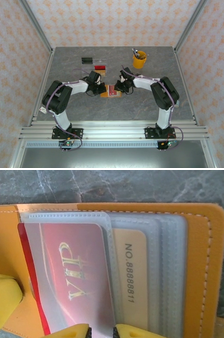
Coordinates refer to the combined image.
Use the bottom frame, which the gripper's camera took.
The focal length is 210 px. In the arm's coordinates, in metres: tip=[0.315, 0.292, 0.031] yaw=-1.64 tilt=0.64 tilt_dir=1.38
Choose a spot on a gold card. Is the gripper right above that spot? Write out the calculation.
Gold card: at (132, 282)
Going straight down, the gripper lands at: (104, 331)
Gap right in the picture ≈ 0.011 m
Gap up in the picture ≈ 0.028 m
Picture right, in the arm's axes = (cos(yaw), sin(yaw)) = (cos(-1.64), sin(-1.64)) = (-0.069, -0.998)
Picture up, in the arm's axes = (-sin(yaw), cos(yaw)) = (0.998, -0.069)
Move = gap right × picture right + gap up × picture up = 0.011 × (-0.069, -0.998) + 0.028 × (0.998, -0.069) = (0.027, -0.013) m
Target = tip + move = (0.315, 0.292) + (0.027, -0.013) = (0.342, 0.279) m
Distance to move = √(0.027² + (-0.013)²) = 0.030 m
Lined up (within 0.02 m)? 0.030 ≥ 0.02, so no
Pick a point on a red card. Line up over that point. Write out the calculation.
Red card: at (74, 266)
Going straight down, the gripper lands at: (104, 331)
Gap right in the picture ≈ -0.015 m
Gap up in the picture ≈ 0.029 m
Picture right, in the arm's axes = (cos(yaw), sin(yaw)) = (cos(-1.64), sin(-1.64)) = (-0.069, -0.998)
Picture up, in the arm's axes = (-sin(yaw), cos(yaw)) = (0.998, -0.069)
Move = gap right × picture right + gap up × picture up = -0.015 × (-0.069, -0.998) + 0.029 × (0.998, -0.069) = (0.030, 0.013) m
Target = tip + move = (0.315, 0.292) + (0.030, 0.013) = (0.345, 0.305) m
Distance to move = √(0.030² + 0.013²) = 0.033 m
Lined up before the move (within 0.02 m)? 0.033 ≥ 0.02, so no
